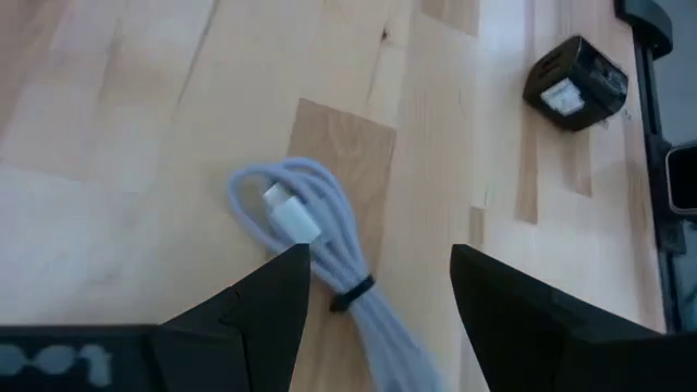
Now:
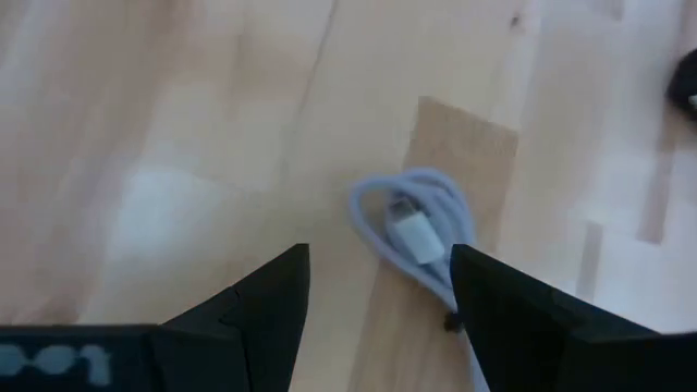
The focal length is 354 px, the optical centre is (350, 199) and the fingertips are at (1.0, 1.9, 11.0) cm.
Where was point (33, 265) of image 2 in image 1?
out of view
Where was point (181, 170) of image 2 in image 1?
[44, 175]
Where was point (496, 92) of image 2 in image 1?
[371, 94]
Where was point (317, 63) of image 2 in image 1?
[193, 67]
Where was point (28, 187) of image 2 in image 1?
out of view
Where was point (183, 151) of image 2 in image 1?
[47, 156]
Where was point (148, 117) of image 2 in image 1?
[7, 125]
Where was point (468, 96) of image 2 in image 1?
[345, 98]
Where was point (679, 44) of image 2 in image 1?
[529, 55]
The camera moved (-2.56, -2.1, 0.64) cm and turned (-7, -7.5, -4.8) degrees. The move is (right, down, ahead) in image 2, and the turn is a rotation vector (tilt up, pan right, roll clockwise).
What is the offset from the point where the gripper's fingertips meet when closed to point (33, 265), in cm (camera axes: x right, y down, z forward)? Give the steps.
Same point in image 1: out of view, so can't triangulate
Depth ≈ 10.1 cm
Right of the camera ≈ -9.2 cm
Down from the camera ≈ 1.9 cm
Offset = (right, down, depth) - fingertips = (-9.2, 1.9, 10.1) - (1.0, 1.9, 11.0) = (-10.2, 0.0, -0.9) cm
Between the fingers? no
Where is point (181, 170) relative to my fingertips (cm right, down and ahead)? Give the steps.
Same point in image 1: (44, 175)
Lens distortion: small
Without the rotation = (44, 175) rotated by (7, 7.5, 4.8) degrees = (117, 113)
Parallax in x = 117 - 181 = -64 px
Pixels from centre = 117 - 350 = -233 px
Depth = (focal length * move right - pixels from centre * move ahead) / parallax = (354 * (-2.56) - (-233) * 0.64) / (-64) = (-906.24 - (-149.12)) / (-64) = -757.12 / (-64) = 11.8 cm
Right of the camera = (x - centre x) * depth / focal length = (181 - 350) * 11.8 / 354 = -5.6 cm
Down from the camera = (y - centre y) * depth / focal length = (170 - 199) * 11.8 / 354 = -1.0 cm
Offset = (right, down, depth) - fingertips = (-5.6, -1.0, 11.8) - (1.0, 1.9, 11.0) = (-6.6, -2.9, 0.8) cm
Between the fingers? no
